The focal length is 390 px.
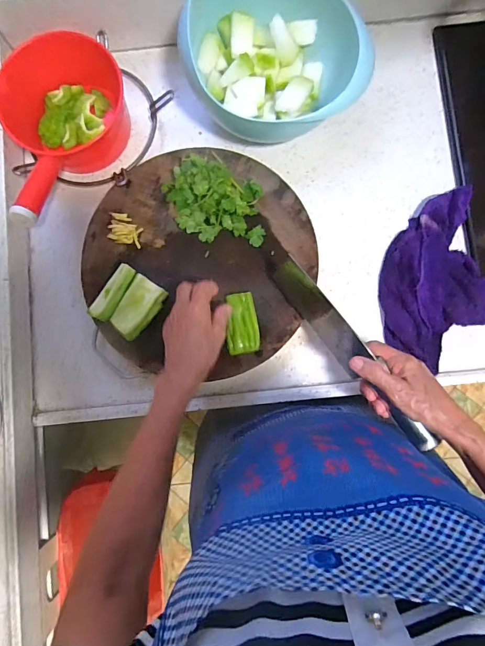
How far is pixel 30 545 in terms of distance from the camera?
1.704 ft

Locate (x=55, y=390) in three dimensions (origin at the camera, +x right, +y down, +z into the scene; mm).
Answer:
(-270, 97, 557)

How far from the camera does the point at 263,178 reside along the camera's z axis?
1.764 feet

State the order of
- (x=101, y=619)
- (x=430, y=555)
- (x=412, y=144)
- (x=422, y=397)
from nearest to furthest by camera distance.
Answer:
(x=430, y=555) < (x=101, y=619) < (x=422, y=397) < (x=412, y=144)

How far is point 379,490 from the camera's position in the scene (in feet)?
0.870

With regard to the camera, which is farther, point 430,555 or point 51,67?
point 51,67

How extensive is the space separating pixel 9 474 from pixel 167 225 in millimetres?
383

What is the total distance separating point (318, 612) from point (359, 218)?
499 mm

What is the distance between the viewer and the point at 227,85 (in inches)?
21.49

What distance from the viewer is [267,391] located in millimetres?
544

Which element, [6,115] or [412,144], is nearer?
[6,115]

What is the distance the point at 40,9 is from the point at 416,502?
0.714 meters

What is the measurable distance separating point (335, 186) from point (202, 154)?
20.1 centimetres

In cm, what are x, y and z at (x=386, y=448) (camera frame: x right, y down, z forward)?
(12.9, 11.3, 34.5)

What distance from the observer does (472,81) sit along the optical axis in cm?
66.2

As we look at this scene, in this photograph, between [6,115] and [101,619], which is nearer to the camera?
[101,619]

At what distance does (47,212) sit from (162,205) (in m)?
0.187

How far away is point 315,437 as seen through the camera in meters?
0.359

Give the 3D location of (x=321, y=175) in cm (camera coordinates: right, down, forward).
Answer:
(11.9, -22.2, 58.1)

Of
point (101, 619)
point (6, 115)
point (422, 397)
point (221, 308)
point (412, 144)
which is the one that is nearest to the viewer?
point (101, 619)

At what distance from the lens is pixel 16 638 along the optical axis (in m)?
0.477

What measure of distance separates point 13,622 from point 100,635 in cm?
30.2

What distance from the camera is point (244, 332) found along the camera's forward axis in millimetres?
500
